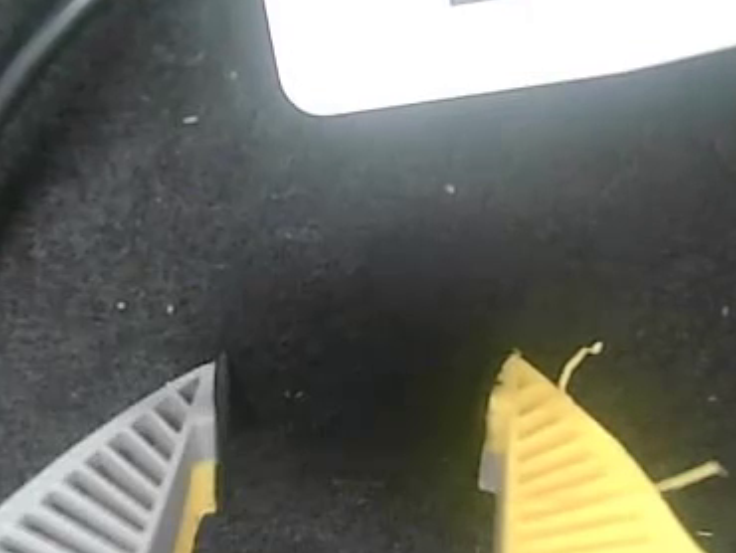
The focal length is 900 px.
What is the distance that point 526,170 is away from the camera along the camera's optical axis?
0.367 feet

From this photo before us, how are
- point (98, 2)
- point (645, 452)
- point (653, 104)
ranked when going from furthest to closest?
point (645, 452) → point (653, 104) → point (98, 2)

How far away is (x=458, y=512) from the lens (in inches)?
5.20

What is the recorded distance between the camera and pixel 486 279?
0.118 meters

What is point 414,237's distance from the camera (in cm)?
11.4

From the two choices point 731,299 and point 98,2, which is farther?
point 731,299

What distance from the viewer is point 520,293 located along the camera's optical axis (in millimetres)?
119

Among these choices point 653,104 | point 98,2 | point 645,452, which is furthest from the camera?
point 645,452

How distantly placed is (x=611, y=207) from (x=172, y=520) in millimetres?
65

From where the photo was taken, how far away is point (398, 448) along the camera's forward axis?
0.127 metres

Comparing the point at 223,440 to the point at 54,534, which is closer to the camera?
the point at 54,534

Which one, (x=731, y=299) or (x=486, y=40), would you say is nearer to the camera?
(x=486, y=40)

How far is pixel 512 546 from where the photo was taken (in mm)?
91

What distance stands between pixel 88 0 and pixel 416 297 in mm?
57

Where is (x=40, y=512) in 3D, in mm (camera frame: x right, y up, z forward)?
(-34, -25, 94)

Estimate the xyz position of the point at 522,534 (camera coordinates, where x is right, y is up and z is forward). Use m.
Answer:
(0.016, -0.026, 0.093)

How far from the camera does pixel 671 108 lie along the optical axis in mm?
110

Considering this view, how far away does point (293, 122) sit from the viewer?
4.21 inches

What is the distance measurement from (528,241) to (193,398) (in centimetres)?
4.7

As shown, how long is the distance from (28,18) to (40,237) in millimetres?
26

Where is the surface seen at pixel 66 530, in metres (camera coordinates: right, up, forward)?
(-0.031, -0.026, 0.092)

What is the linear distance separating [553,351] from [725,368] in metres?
0.024

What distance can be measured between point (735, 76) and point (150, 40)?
0.225 ft
